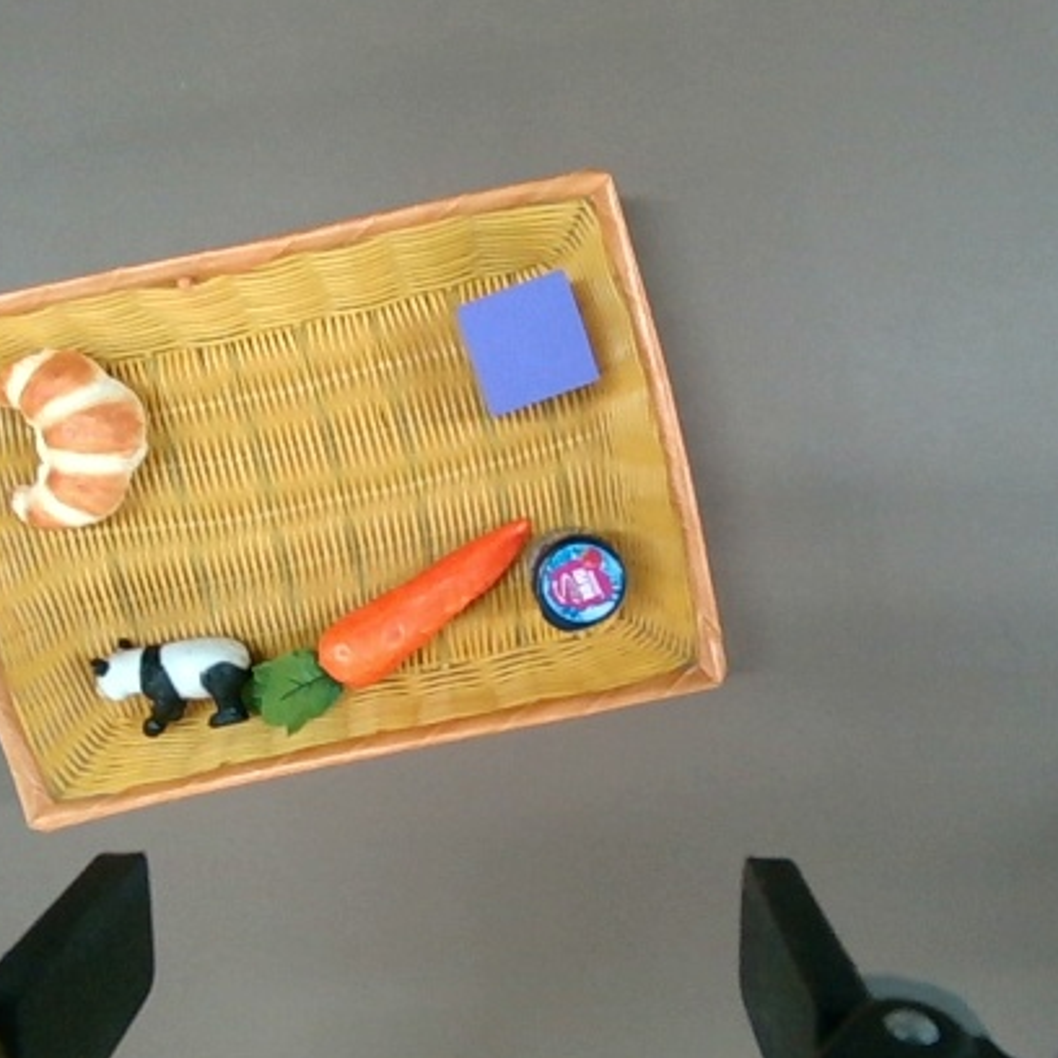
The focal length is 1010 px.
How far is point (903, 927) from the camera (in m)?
0.63
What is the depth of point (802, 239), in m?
0.59
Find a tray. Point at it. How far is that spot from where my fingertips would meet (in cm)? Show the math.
Where the fingertips would meet: pixel (445, 917), depth: about 16.4 cm
Tray: pixel (322, 436), depth: about 59.3 cm
Ahead = object depth - fingertip depth = 59.3 - 16.4 = 42.9 cm
Right of the fingertips: about -9.9 cm
Down from the fingertips: about -12.1 cm
Straight-line distance = sqrt(ahead^2 + right^2 + down^2) = sqrt(42.9^2 + (-9.9)^2 + (-12.1)^2) = 45.7 cm
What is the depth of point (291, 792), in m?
0.61
